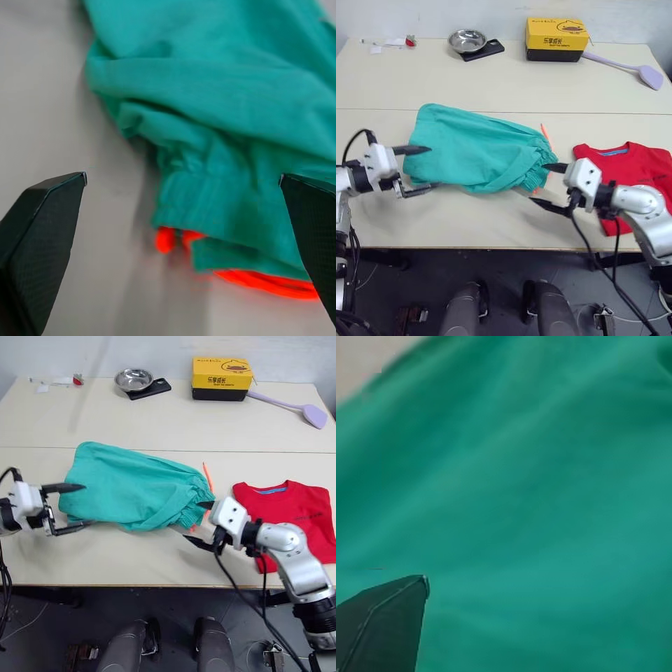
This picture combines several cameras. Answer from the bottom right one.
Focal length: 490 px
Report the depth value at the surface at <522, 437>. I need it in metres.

It's roughly 0.168 metres from the lens.

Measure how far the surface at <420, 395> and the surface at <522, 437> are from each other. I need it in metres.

Best guess: 0.059 metres.

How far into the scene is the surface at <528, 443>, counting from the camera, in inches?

6.5 inches or so.

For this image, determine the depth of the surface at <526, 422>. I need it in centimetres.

It's about 17.2 centimetres away.

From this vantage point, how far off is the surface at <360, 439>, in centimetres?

About 21.4 centimetres.

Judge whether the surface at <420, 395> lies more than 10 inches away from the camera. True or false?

false

